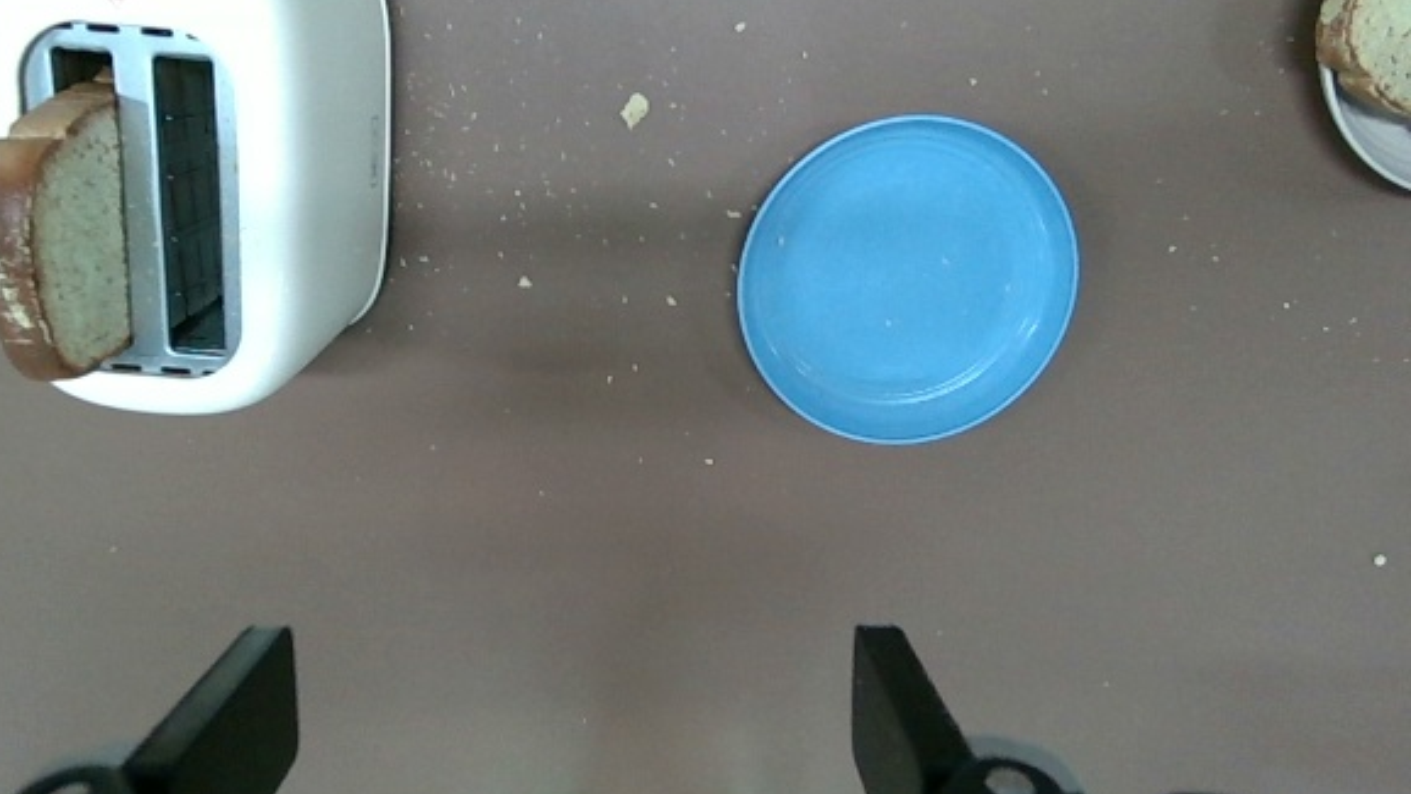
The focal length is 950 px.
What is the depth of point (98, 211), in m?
0.38
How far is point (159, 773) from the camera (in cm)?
11.3
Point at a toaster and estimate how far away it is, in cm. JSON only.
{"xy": [230, 15], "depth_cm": 37.6}
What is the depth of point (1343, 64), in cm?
49.7
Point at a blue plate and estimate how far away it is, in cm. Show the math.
Position in the image: (909, 272)
Edge pixels: (785, 402), (1030, 157)
Size in pixels = √((1030 − 785)² + (402 − 157)²) = 346 px
Real size ≈ 19.9 cm
Depth = focal length × real size ÷ size in pixels = 950 × 19.9 ÷ 346 = 54.6 cm
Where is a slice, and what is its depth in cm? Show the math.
Position in the image: (47, 182)
Edge pixels: (41, 105), (59, 376)
Size in pixels = √((59 − 41)² + (376 − 105)²) = 272 px
Real size ≈ 10.3 cm
Depth = focal length × real size ÷ size in pixels = 950 × 10.3 ÷ 272 = 36.0 cm
